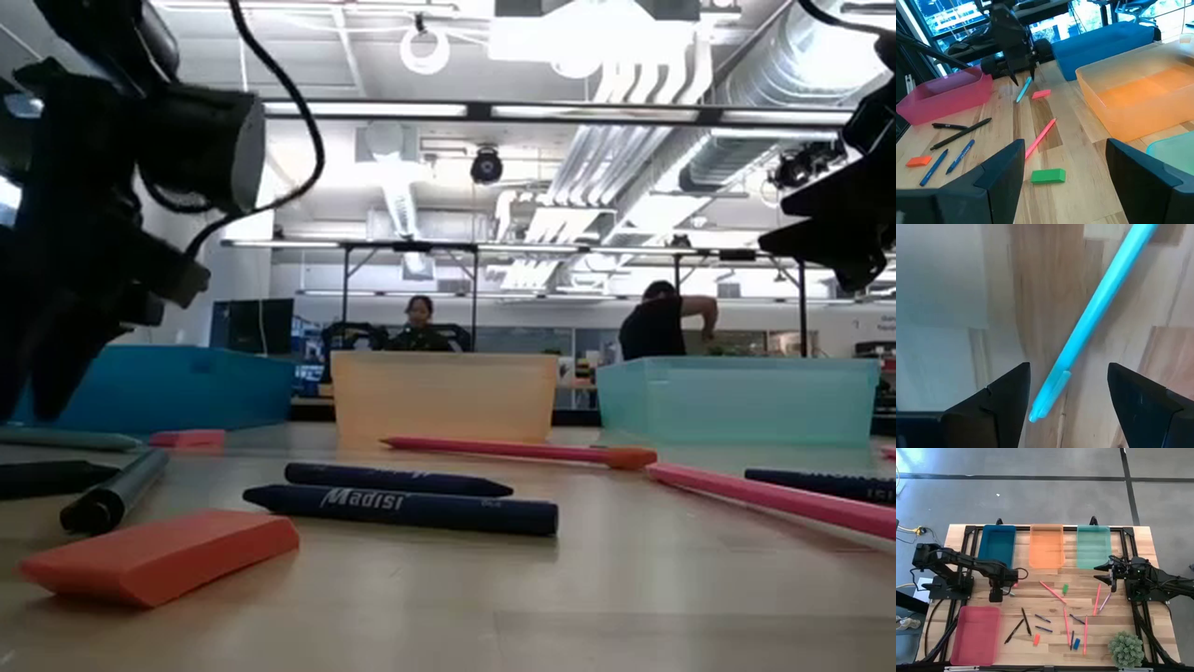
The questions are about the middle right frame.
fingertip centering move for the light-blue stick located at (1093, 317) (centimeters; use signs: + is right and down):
[0.9, -3.1]
